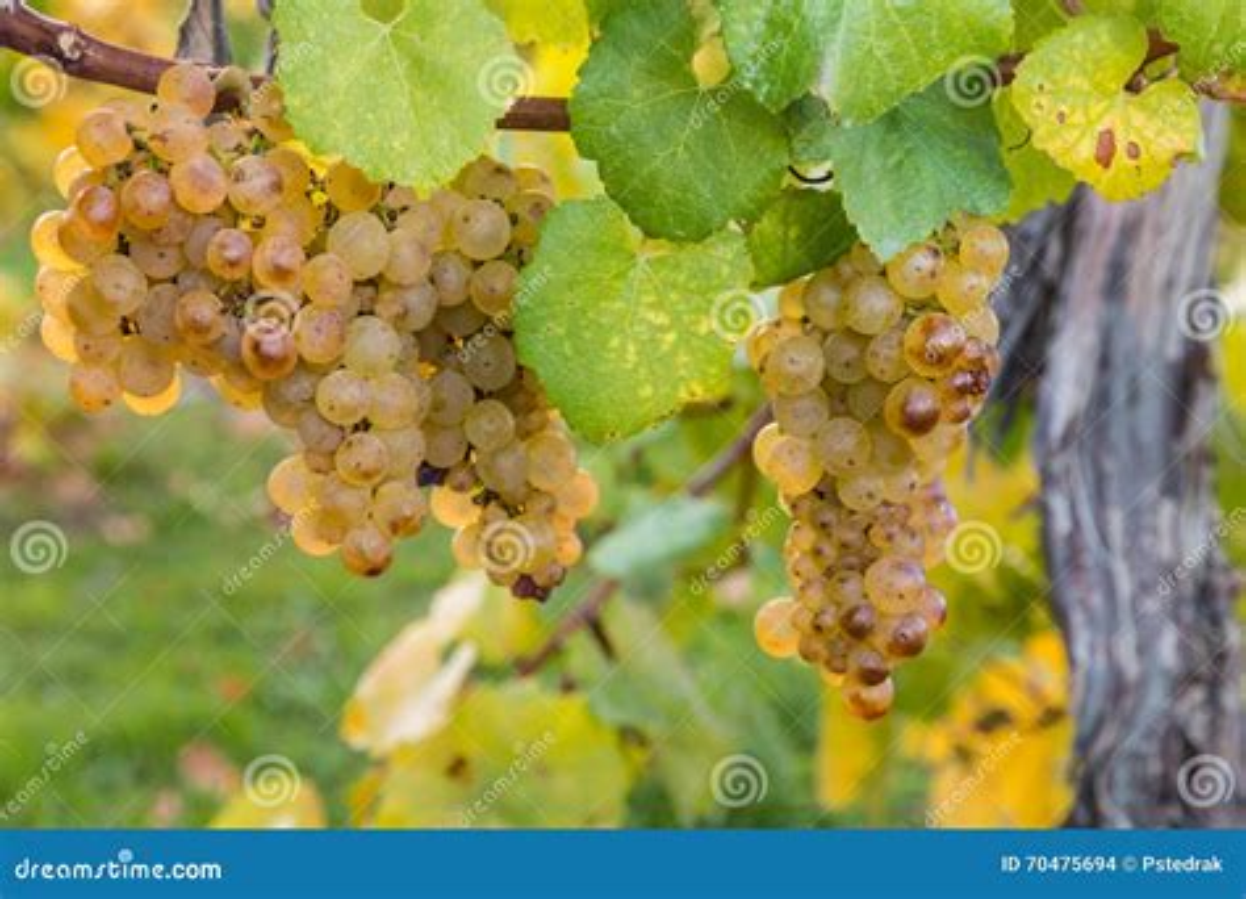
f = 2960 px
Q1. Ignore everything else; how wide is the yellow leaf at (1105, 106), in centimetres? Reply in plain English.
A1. Probably around 4.8 cm.

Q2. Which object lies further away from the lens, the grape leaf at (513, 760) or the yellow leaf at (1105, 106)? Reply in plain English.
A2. Probably the grape leaf.

